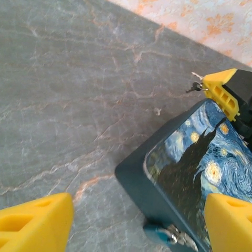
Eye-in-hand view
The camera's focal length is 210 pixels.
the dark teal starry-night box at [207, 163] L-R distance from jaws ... right by 7 cm
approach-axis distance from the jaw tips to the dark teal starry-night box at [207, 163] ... 10 cm
